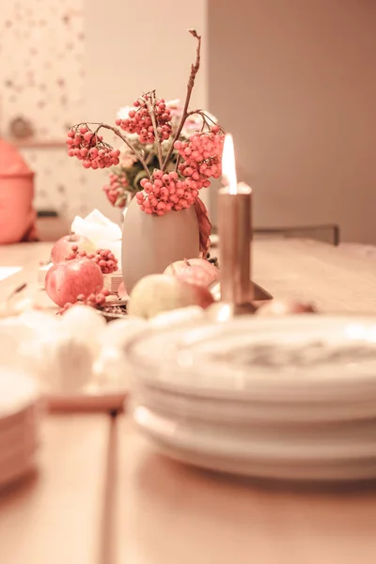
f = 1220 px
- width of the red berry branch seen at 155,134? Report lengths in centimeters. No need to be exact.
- Around 22 centimeters, I'd say.
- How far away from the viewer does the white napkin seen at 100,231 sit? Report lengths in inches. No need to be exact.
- Roughly 84 inches.
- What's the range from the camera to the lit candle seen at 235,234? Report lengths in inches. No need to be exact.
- Roughly 54 inches.
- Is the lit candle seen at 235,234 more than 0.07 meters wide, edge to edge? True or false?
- false
